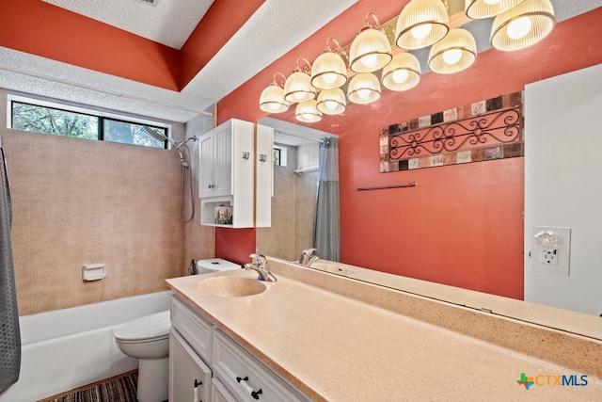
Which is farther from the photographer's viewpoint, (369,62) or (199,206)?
(199,206)

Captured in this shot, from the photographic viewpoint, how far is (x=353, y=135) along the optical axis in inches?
54.4

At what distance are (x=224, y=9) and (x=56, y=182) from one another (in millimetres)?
2193

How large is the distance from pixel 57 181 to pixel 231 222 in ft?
5.91

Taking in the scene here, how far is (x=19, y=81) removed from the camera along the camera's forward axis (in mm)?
2141

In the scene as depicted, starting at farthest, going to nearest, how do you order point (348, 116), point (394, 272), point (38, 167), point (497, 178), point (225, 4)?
point (38, 167)
point (225, 4)
point (348, 116)
point (394, 272)
point (497, 178)

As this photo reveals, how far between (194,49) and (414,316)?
93.4 inches

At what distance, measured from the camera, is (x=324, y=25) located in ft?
5.31

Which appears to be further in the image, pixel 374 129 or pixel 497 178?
pixel 374 129

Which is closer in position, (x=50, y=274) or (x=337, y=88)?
(x=337, y=88)

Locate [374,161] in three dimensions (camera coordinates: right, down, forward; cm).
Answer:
(34, -18, 126)

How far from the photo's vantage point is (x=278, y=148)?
189cm

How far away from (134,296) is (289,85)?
8.71 ft

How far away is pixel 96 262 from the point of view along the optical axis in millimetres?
2686

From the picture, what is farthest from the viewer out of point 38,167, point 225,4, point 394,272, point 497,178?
point 38,167

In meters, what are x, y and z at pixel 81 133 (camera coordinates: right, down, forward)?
(-2.19, -0.68, 2.72)

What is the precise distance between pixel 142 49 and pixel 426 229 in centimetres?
253

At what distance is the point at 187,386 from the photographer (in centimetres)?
135

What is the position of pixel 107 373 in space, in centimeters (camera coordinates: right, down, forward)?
(-158, 141, 223)

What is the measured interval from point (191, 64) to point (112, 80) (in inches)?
25.0

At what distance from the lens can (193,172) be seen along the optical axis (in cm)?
308

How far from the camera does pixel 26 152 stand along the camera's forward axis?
2377mm

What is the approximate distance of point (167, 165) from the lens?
10.4ft
